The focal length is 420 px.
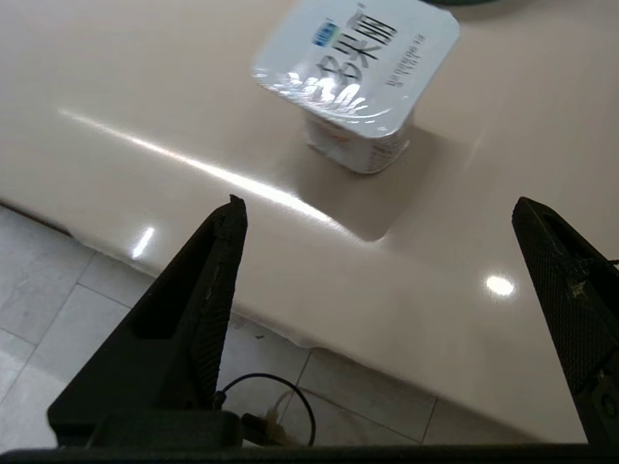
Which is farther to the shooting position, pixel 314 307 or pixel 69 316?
pixel 69 316

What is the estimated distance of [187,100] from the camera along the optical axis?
0.761ft

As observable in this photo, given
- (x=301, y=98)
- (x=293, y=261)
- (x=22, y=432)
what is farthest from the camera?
(x=22, y=432)

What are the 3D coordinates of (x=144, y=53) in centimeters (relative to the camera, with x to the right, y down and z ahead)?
(-9.3, -10.1, 24.6)

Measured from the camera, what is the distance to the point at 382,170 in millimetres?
206

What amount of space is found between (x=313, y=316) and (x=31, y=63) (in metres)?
0.22

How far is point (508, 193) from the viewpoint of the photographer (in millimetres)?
194

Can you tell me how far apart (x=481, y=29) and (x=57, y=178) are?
241 mm

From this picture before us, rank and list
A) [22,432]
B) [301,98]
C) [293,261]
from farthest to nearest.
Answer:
1. [22,432]
2. [293,261]
3. [301,98]

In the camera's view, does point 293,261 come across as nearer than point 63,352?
Yes

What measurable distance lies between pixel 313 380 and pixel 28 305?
0.81 m

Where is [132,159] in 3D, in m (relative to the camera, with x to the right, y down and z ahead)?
(-0.091, -0.037, 0.223)

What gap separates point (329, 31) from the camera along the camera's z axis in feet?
0.52

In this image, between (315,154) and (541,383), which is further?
(315,154)

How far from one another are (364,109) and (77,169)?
158 millimetres

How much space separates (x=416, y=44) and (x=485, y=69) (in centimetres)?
8.9

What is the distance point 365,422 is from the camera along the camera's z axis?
3.263 feet

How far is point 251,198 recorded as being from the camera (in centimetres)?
20.9

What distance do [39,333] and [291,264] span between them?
1.24m

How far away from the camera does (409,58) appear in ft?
0.49

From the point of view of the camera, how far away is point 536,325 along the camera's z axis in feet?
0.57

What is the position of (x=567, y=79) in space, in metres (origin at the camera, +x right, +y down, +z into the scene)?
(0.138, -0.082, 0.210)

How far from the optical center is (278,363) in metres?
1.06
